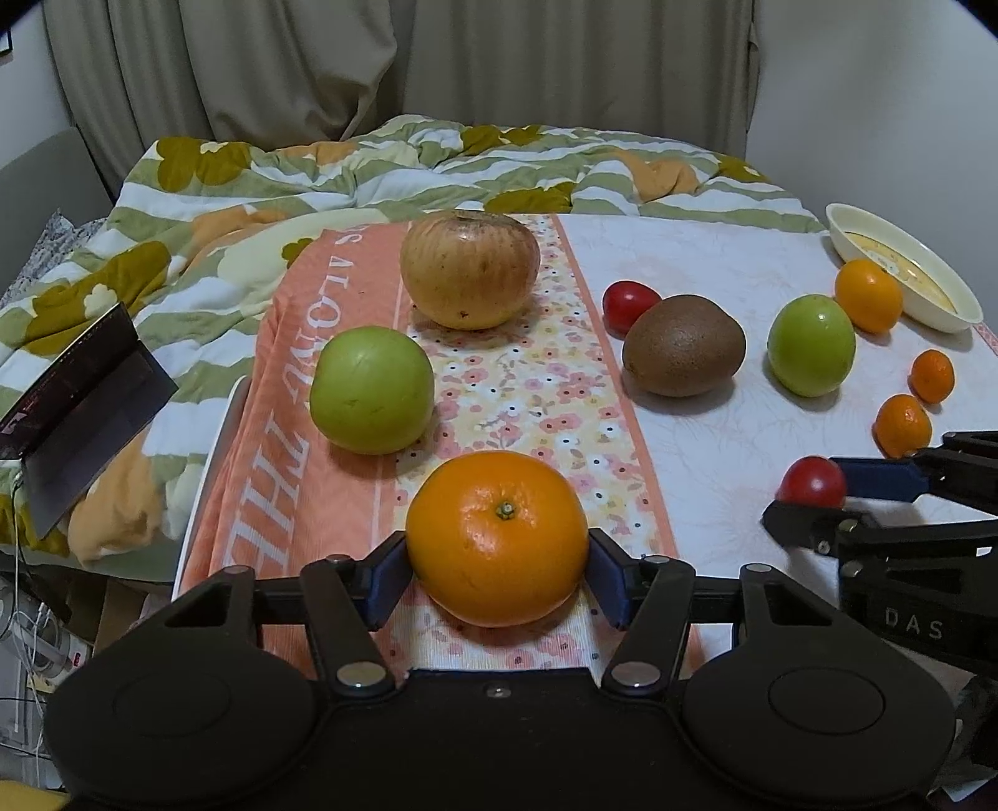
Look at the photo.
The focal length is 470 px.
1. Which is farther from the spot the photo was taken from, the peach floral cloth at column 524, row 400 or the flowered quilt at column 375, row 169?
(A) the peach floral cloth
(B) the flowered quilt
(B) the flowered quilt
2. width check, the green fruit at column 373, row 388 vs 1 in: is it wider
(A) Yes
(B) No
(A) Yes
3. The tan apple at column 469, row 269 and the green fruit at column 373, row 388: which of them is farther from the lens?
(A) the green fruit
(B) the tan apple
(B) the tan apple
